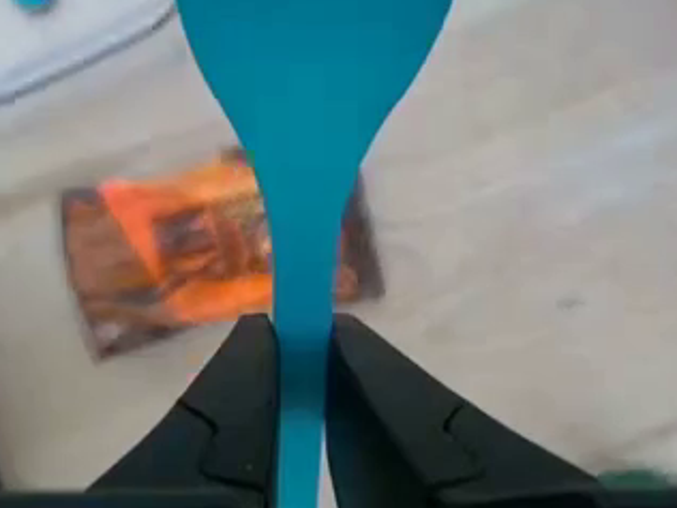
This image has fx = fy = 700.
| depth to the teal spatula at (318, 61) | 8 cm. |
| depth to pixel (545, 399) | 31 cm. |
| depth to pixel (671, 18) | 31 cm. |
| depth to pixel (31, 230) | 28 cm. |
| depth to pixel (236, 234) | 27 cm. |
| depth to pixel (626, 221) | 31 cm. |
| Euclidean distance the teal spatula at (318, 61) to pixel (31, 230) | 23 cm. |
